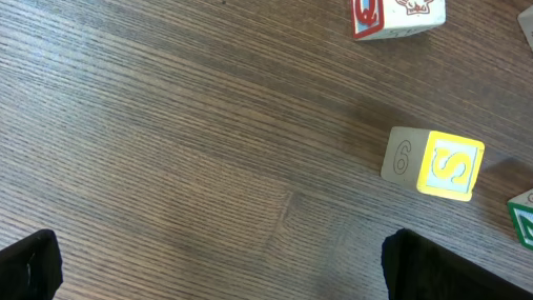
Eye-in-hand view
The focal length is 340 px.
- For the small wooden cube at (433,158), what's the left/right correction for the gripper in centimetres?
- Around 9.6 centimeters right.
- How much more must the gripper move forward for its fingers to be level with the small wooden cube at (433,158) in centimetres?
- 6.4 centimeters along the approach axis.
